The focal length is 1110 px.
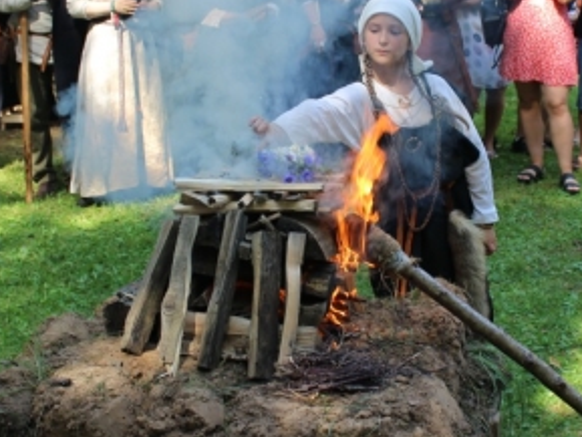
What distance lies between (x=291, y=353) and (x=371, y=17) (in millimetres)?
1436

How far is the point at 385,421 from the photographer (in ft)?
9.73

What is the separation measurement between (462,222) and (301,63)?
3262mm

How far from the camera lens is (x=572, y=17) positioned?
887cm

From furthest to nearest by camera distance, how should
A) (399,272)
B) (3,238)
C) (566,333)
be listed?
(3,238) → (566,333) → (399,272)

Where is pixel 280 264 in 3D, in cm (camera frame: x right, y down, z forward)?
(-3, 14, 346)

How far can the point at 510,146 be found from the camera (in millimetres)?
9955

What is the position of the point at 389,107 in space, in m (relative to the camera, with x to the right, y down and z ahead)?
(0.38, -0.42, 4.22)

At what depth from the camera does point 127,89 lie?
7926 millimetres

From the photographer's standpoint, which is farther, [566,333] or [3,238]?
[3,238]

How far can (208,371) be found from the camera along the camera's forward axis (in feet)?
11.0

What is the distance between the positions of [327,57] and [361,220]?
395 centimetres

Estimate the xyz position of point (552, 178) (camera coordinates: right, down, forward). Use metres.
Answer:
(2.09, -0.32, 8.79)

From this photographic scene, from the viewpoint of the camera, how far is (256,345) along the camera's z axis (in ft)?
10.8

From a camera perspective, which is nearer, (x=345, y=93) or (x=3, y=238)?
(x=345, y=93)

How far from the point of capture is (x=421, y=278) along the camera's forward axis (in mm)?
3235

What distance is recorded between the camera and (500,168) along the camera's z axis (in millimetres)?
9100

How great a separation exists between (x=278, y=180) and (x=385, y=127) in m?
0.51

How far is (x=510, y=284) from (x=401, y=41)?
2.50 meters

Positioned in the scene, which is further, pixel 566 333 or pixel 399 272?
pixel 566 333

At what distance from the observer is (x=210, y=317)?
3.38 m

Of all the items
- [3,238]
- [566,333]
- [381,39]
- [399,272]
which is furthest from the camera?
[3,238]

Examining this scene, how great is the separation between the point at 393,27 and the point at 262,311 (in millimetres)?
1361
